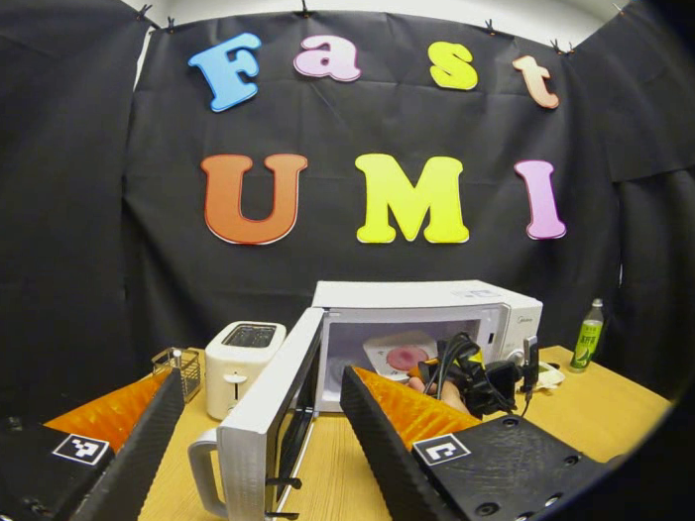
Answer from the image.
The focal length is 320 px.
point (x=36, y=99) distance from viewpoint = 390mm
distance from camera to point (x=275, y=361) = 266mm
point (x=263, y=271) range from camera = 860mm
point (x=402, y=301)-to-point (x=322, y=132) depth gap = 339mm
